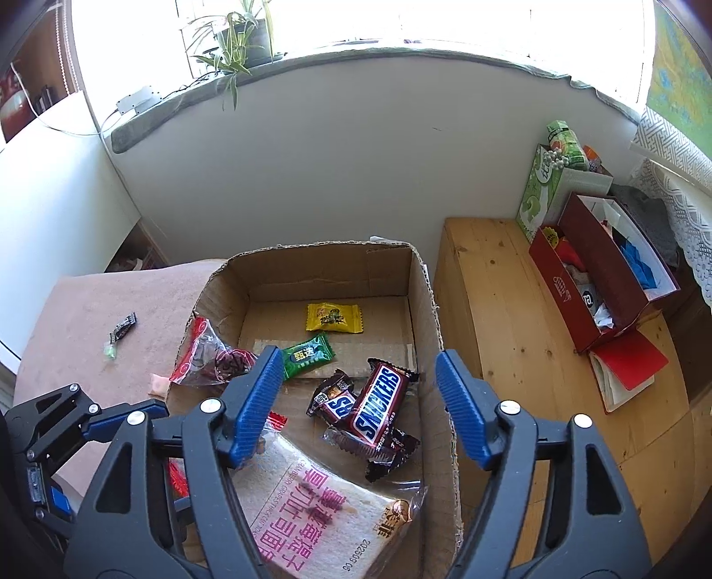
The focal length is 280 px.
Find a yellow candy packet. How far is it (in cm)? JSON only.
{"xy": [334, 317], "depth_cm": 22.7}
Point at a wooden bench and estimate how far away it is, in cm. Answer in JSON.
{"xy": [511, 312], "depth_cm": 51.2}
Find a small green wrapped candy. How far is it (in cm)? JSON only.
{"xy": [307, 354], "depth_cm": 21.1}
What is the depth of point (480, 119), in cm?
48.6
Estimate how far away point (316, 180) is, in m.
0.63
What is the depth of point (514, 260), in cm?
60.0
